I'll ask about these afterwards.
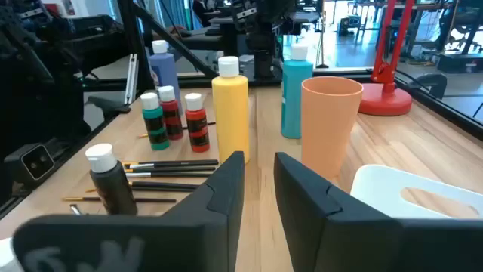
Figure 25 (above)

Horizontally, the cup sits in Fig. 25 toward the right.
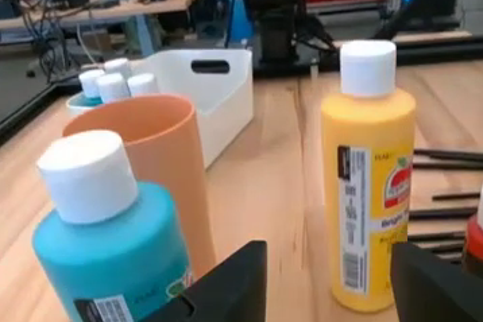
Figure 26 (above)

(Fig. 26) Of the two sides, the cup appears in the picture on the left.
